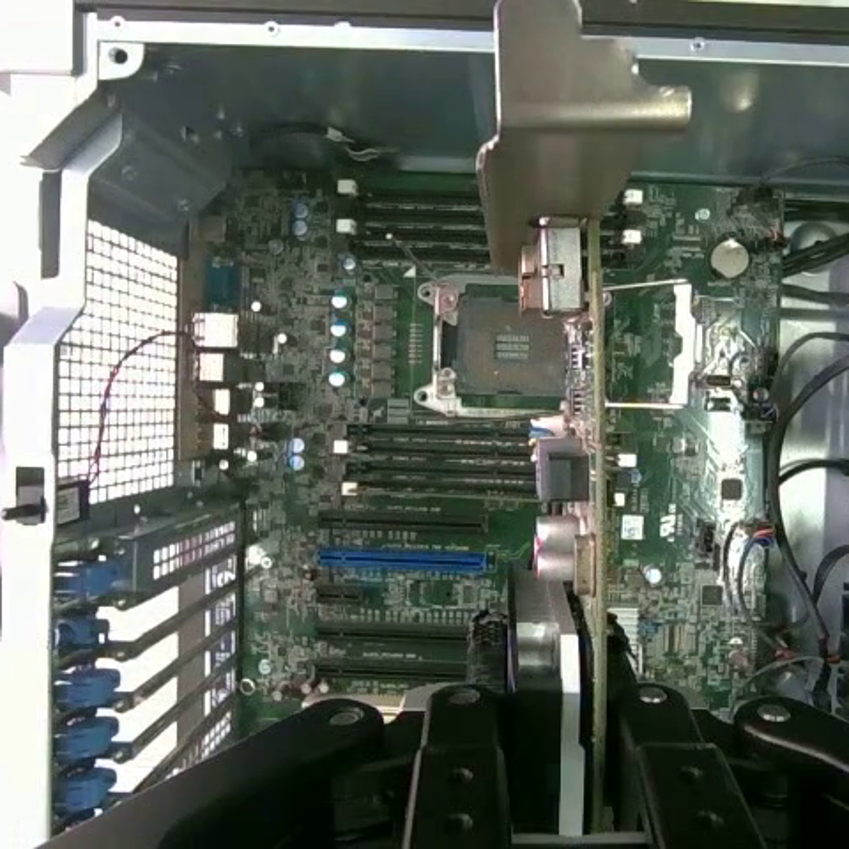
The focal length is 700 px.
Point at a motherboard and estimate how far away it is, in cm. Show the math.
Location: (398, 405)
Opposite edges: (212, 453), (759, 444)
Size in the image = √((759 − 212)² + (453 − 444)²) = 547 px
True size ≈ 29.0 cm
Depth = focal length × true size ÷ size in the image = 700 × 29.0 ÷ 547 = 37.1 cm
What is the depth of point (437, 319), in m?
0.369
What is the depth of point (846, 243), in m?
0.381
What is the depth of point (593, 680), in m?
0.117
